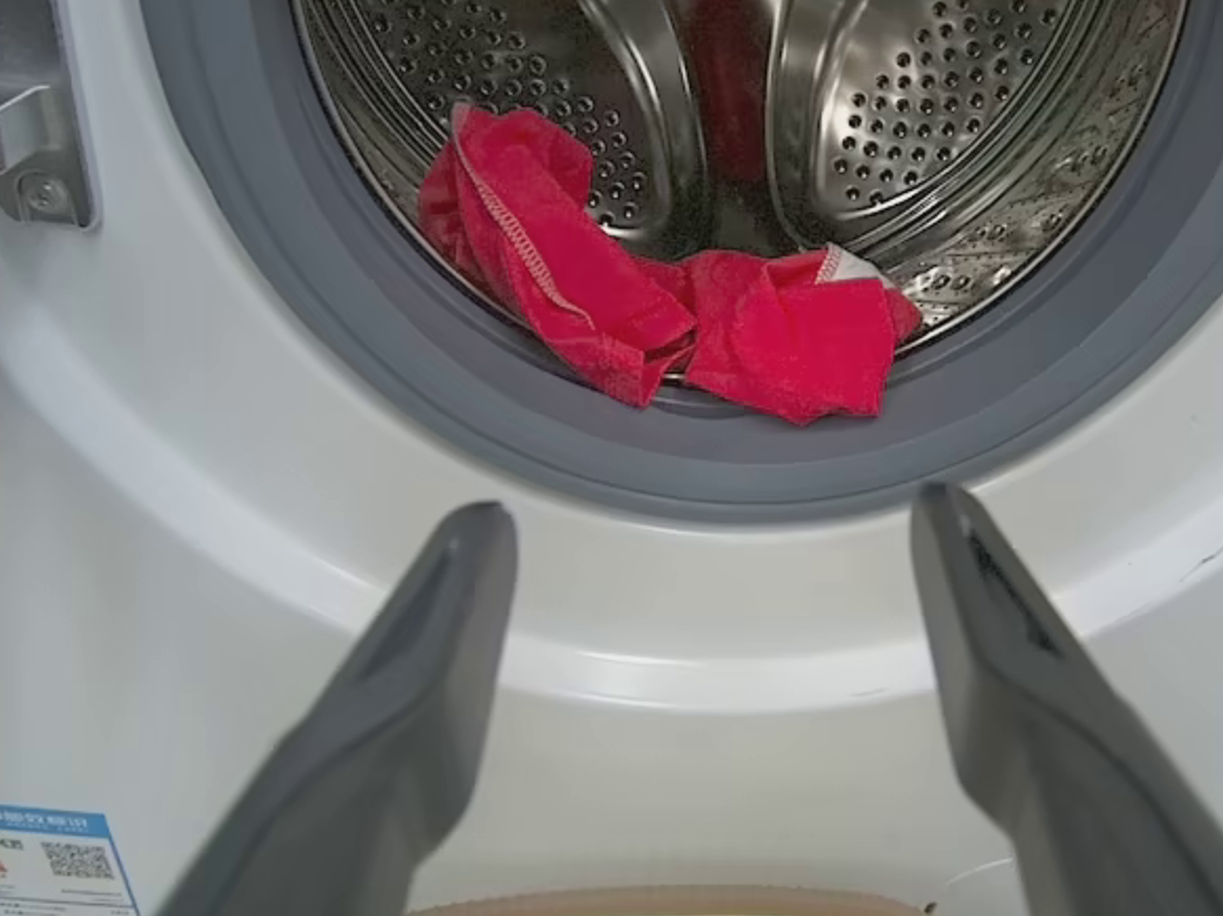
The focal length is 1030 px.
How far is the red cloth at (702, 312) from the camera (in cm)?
38.4
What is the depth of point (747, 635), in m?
0.393
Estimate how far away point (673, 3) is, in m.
0.599
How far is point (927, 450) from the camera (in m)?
0.355
